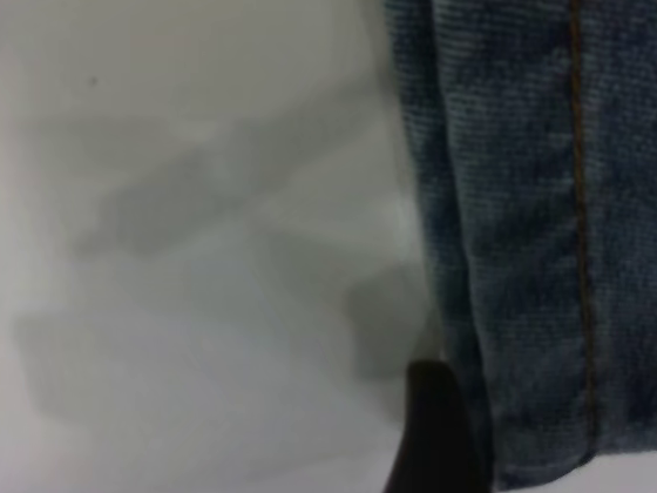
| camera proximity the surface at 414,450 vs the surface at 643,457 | surface at 414,450 |
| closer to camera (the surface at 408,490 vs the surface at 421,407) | surface at 408,490 |
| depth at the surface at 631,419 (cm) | 12.6 |
